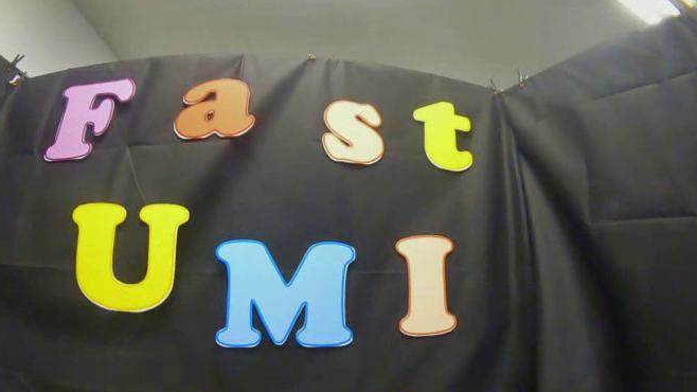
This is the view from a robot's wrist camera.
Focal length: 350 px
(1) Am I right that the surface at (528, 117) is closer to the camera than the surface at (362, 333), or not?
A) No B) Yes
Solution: A)
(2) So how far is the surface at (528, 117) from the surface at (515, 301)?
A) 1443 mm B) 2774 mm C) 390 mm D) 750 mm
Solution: D)
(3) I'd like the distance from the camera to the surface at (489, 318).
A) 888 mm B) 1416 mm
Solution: A)
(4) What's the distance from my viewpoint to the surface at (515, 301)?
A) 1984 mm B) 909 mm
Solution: B)
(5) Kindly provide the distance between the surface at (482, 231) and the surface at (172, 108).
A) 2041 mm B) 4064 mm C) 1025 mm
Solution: C)
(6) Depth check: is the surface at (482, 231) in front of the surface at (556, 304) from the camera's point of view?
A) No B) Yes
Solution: A)
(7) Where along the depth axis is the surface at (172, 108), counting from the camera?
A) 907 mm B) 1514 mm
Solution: A)
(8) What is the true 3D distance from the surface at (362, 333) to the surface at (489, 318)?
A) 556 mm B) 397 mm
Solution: B)
